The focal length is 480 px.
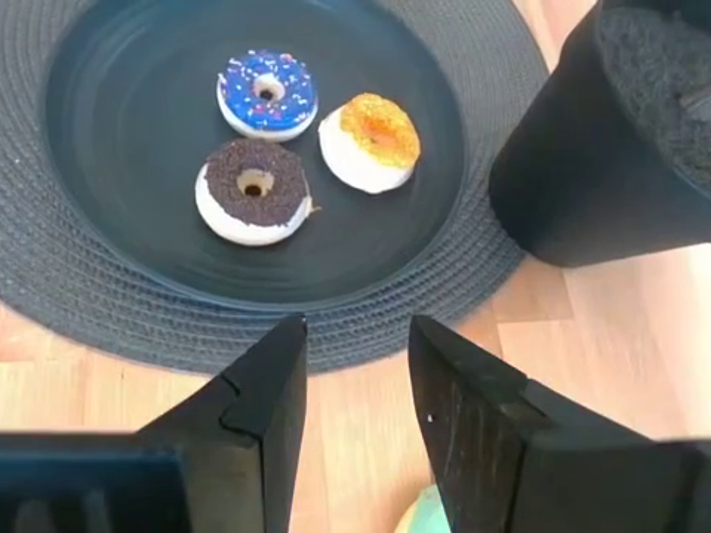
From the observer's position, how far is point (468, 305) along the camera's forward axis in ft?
0.795

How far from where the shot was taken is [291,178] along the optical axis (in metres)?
0.214

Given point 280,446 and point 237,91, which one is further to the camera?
point 237,91

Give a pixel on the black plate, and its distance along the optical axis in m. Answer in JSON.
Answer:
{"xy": [110, 133], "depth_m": 0.212}

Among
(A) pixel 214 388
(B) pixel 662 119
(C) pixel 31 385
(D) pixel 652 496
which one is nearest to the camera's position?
(D) pixel 652 496

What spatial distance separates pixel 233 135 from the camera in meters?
0.233

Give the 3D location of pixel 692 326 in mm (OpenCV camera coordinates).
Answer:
(187, 33, 281)

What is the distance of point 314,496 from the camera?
191 mm

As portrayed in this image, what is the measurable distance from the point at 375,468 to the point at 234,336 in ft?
0.267

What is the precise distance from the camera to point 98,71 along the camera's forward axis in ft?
0.707

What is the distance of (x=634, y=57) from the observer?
0.702 ft

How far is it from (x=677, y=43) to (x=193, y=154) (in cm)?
22.6

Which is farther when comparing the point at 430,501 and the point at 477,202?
the point at 477,202

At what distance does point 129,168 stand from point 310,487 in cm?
15.9

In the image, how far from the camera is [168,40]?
237 mm

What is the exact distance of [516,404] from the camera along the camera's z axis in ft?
0.223

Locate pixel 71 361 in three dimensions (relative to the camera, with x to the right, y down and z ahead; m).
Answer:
(-0.114, 0.038, 0.183)

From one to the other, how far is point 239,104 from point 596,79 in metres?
0.150
